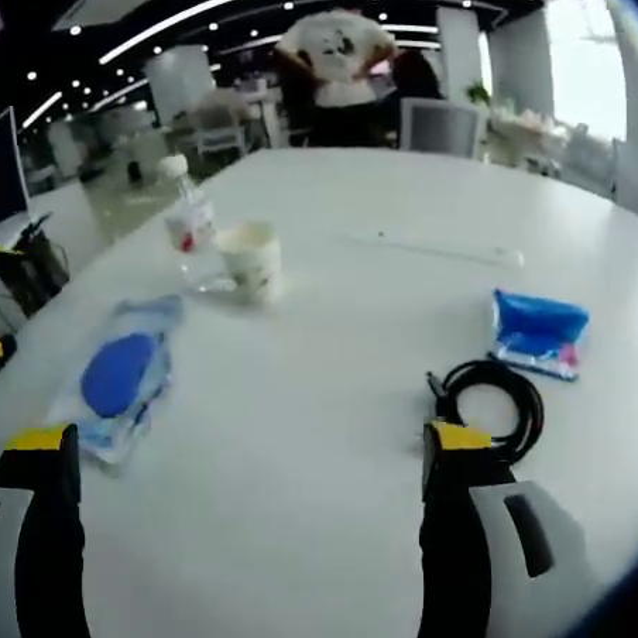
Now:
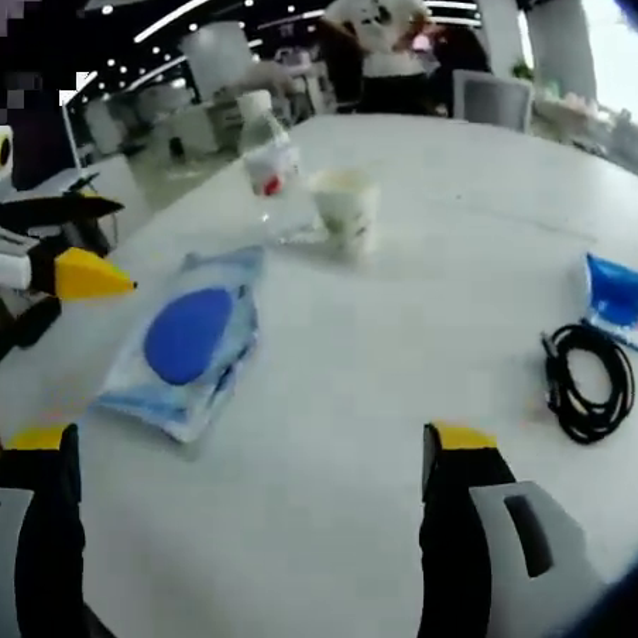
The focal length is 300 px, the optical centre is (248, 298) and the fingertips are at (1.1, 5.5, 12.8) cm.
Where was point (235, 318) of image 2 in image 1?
[154, 361]
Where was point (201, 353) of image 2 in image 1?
[127, 389]
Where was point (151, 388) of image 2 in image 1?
[86, 421]
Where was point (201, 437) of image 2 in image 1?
[124, 461]
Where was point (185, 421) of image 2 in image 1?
[112, 448]
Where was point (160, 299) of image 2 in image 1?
[95, 342]
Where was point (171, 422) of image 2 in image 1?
[101, 449]
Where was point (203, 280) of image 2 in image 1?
[131, 326]
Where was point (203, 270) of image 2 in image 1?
[131, 316]
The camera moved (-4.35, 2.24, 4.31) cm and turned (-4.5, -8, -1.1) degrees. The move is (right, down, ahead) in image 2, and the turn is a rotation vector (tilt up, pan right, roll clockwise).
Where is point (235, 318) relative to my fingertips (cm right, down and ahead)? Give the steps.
Same point in image 1: (154, 361)
Lens distortion: too large to triangulate
Depth by eye ≈ 26.5 cm
Right of the camera = (x − centre x) × depth ÷ focal length = (235 − 248) × 26.5 ÷ 300 = -1.1 cm
Down from the camera = (y − centre y) × depth ÷ focal length = (318 − 298) × 26.5 ÷ 300 = 1.8 cm
From the fingertips = (right, down, depth) − fingertips = (-1.1, 1.8, 26.5) − (1.1, 5.5, 12.8) = (-2.2, -3.7, 13.7) cm
Would the fingertips close on that exact spot? no
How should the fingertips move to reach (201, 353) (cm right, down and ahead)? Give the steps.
Same point in image 1: (127, 389)
Lens distortion: too large to triangulate
Depth by eye ≈ 23.8 cm
Right of the camera ≈ -3.8 cm
Down from the camera ≈ 4.5 cm
From the fingertips = (right, down, depth) − fingertips = (-3.8, 4.5, 23.8) − (1.1, 5.5, 12.8) = (-4.9, -1.0, 11.0) cm
Would the fingertips close on that exact spot? no
